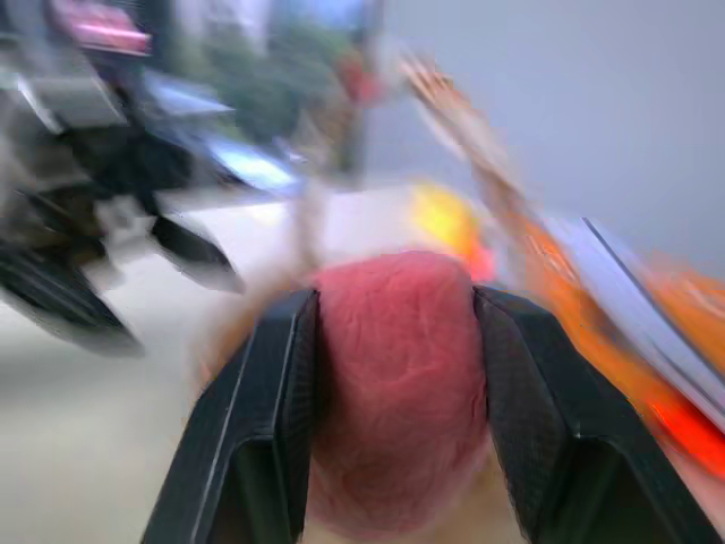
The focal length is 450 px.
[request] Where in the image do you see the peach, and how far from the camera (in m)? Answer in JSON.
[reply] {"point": [397, 373], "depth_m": 0.081}
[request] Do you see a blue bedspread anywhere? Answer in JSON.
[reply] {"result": false}
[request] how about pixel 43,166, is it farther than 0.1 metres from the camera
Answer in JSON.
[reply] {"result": true}
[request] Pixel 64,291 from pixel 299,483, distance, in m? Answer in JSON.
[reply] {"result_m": 0.172}
